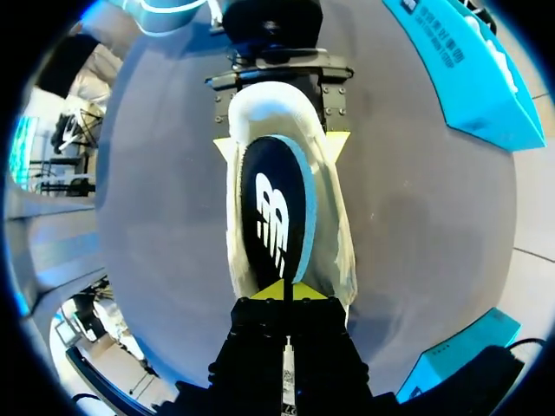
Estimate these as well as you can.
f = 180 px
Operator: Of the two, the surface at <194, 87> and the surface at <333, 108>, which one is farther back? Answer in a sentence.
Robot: Of the two, the surface at <194, 87> and the surface at <333, 108>, the farther is the surface at <194, 87>.
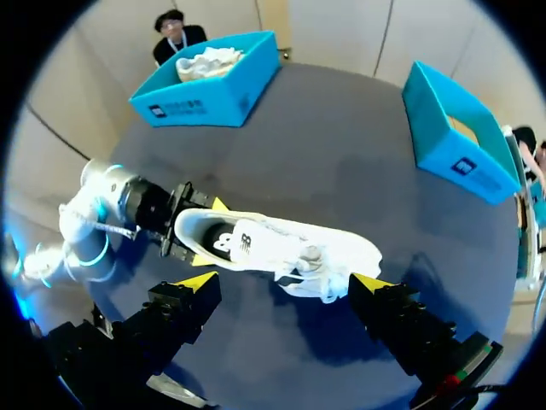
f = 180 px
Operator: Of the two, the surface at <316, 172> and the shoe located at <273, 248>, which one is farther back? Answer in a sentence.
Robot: Of the two, the surface at <316, 172> and the shoe located at <273, 248>, the farther is the surface at <316, 172>.
